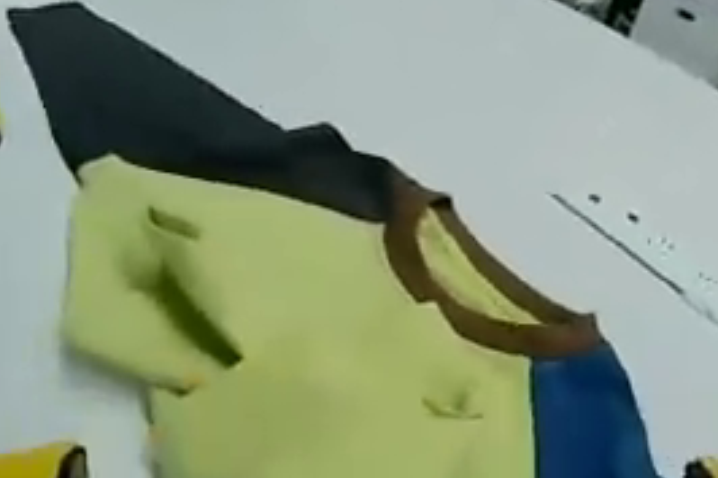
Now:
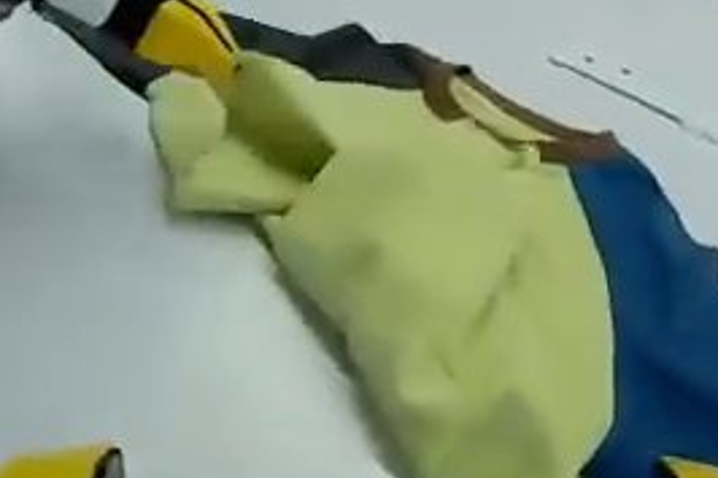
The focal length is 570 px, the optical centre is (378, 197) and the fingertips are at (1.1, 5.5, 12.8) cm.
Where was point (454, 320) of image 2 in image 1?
out of view
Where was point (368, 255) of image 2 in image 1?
out of view
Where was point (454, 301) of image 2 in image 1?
out of view
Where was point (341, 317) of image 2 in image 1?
out of view
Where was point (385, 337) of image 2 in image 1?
out of view
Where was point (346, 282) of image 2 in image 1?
out of view
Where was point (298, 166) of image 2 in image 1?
[209, 345]
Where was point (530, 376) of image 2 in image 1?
out of view
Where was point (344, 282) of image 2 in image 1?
out of view
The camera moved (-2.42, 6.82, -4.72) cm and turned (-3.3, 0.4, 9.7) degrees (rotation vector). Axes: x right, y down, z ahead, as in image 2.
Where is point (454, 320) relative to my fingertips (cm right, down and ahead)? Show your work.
Match in image 1: out of view, so can't triangulate
Estimated depth: about 19.2 cm
Right of the camera = (x - centre x) * depth / focal length = (454 - 378) * 19.2 / 570 = 2.6 cm
Down from the camera = (y - centre y) * depth / focal length = (320 - 197) * 19.2 / 570 = 4.1 cm
Offset = (right, down, depth) - fingertips = (2.6, 4.1, 19.2) - (1.1, 5.5, 12.8) = (1.5, -1.4, 6.4) cm
If I closed now, would that point be between the fingertips? no
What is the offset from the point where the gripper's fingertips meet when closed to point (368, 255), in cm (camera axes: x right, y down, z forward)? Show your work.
Match in image 1: out of view, so can't triangulate
Estimated depth: about 20.5 cm
Right of the camera = (x - centre x) * depth / focal length = (368 - 378) * 20.5 / 570 = -0.4 cm
Down from the camera = (y - centre y) * depth / focal length = (255 - 197) * 20.5 / 570 = 2.1 cm
Offset = (right, down, depth) - fingertips = (-0.4, 2.1, 20.5) - (1.1, 5.5, 12.8) = (-1.5, -3.4, 7.7) cm
If I closed now, would that point be between the fingertips? no
